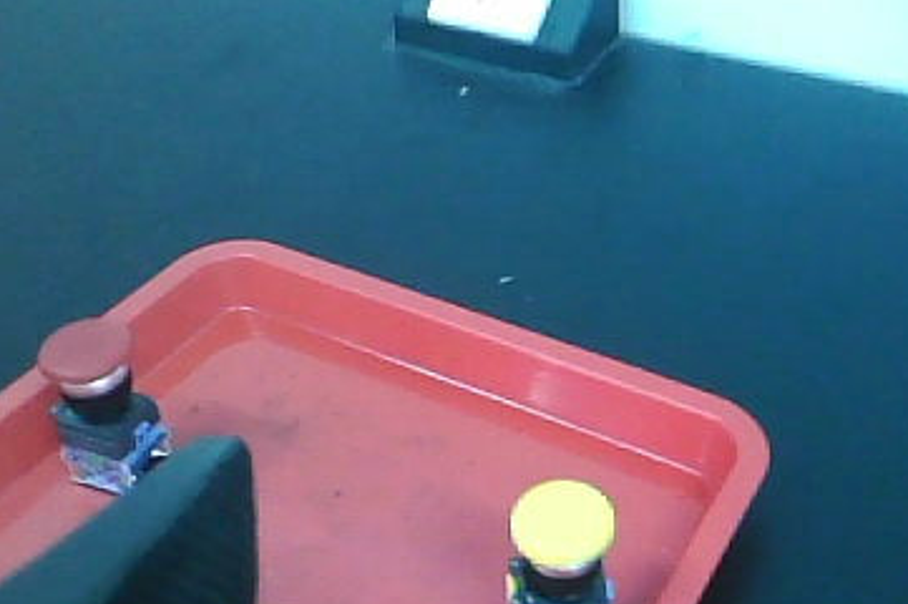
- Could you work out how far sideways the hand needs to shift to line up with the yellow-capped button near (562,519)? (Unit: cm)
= left by 1.7
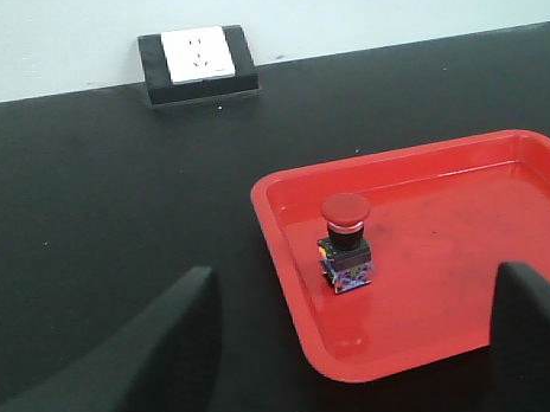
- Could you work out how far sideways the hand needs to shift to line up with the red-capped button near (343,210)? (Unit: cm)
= left by 1.1
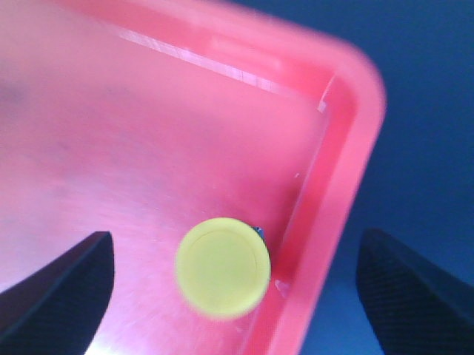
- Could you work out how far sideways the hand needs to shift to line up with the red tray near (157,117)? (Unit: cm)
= left by 5.0
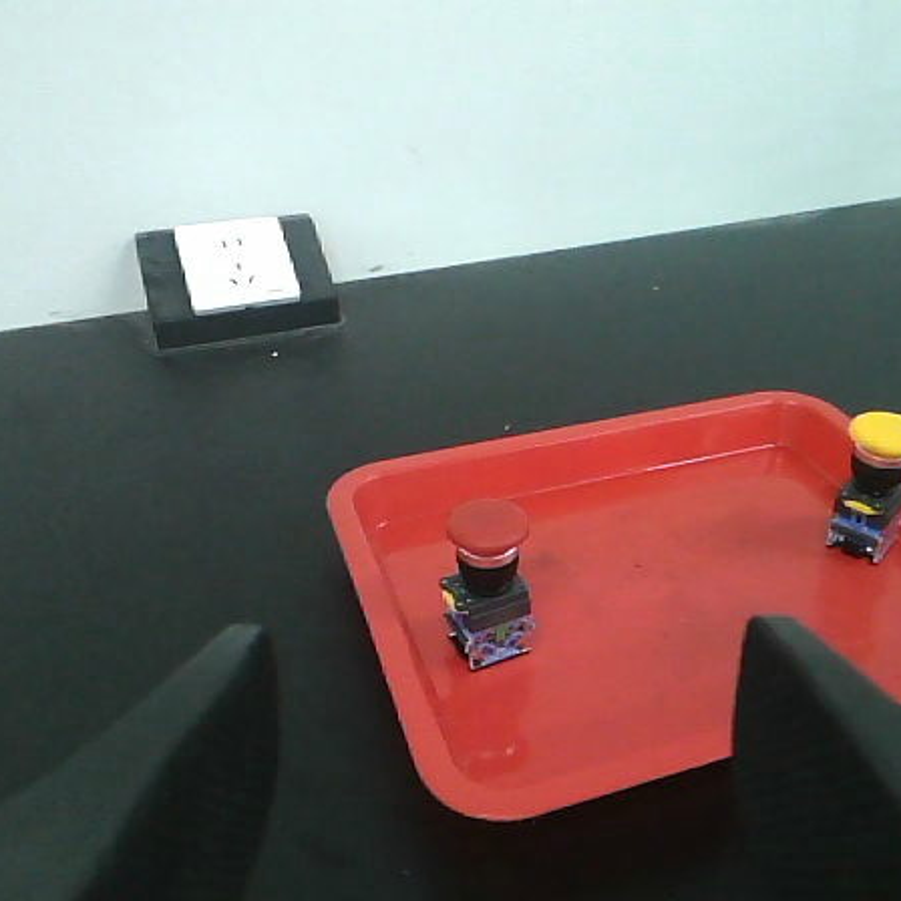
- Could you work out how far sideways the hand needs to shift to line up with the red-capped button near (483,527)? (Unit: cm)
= left by 1.1
